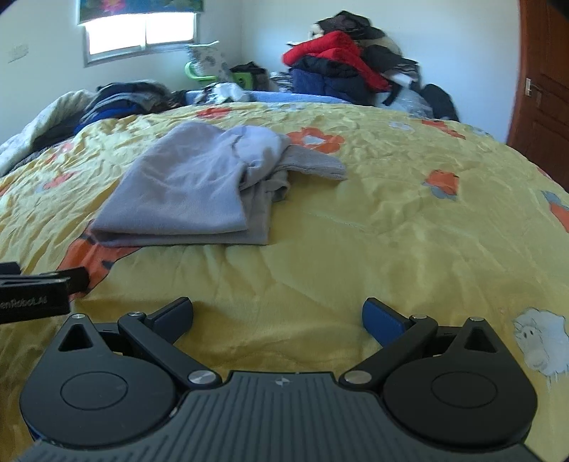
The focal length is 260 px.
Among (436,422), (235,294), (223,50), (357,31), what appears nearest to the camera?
(436,422)

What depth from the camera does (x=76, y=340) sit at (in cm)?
6.4

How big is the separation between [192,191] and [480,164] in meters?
0.462

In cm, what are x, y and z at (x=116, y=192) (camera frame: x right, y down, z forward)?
(-14.4, -4.0, 19.8)

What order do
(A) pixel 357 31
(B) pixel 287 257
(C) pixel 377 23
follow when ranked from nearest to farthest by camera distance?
(B) pixel 287 257 < (A) pixel 357 31 < (C) pixel 377 23

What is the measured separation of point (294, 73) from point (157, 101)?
1.059 meters

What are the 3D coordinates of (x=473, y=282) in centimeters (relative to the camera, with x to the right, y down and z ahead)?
(13.8, 3.2, 15.2)

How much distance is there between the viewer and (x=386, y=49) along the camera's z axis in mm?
1327

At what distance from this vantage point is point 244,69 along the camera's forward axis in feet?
7.118

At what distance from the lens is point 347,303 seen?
0.150 meters

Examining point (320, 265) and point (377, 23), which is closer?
point (320, 265)

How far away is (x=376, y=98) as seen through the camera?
143.1 cm

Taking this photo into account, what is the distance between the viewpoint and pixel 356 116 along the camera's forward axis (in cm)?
55.9

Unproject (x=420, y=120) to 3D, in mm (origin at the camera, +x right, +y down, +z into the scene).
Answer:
(374, -314, 591)

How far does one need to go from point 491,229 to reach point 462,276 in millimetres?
102

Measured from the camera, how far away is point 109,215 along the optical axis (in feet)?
0.588

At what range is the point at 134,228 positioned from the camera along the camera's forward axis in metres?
0.179

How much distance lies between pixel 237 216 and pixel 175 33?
255.8 cm

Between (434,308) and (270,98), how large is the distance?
0.824 meters

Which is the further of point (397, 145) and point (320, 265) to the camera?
point (397, 145)

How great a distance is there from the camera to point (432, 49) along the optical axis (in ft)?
4.376

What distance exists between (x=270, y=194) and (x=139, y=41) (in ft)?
7.712

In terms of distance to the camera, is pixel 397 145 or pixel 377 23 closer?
pixel 397 145
